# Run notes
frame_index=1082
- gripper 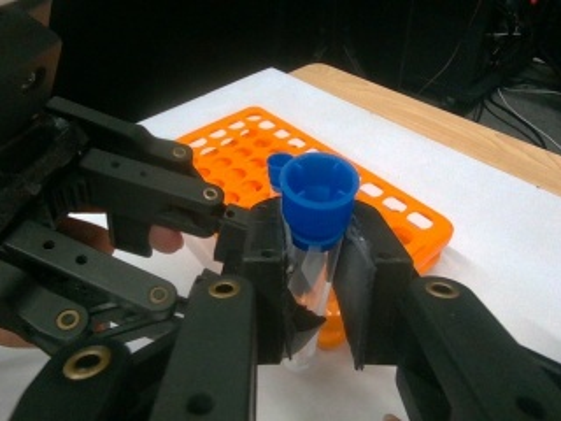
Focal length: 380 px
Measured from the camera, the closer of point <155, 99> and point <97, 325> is point <97, 325>.
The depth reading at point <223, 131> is 38.2 centimeters.
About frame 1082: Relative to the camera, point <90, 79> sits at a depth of 90.5 centimeters.
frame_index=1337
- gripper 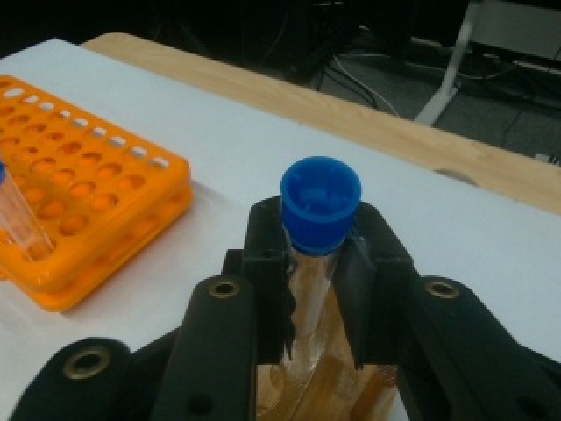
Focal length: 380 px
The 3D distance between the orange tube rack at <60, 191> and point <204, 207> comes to 10.1 centimeters.
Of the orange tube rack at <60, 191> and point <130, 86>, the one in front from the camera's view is the orange tube rack at <60, 191>.
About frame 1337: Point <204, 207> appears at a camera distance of 29.9 centimeters.
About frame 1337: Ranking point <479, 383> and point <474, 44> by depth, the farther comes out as point <474, 44>.
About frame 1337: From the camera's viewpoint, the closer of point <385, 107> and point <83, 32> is point <83, 32>.
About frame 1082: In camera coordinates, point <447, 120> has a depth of 48.5 centimeters.
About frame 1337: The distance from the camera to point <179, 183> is 25.8 centimeters.
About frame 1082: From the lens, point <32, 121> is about 11.3 centimeters away.
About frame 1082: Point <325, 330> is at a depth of 23.6 centimeters.
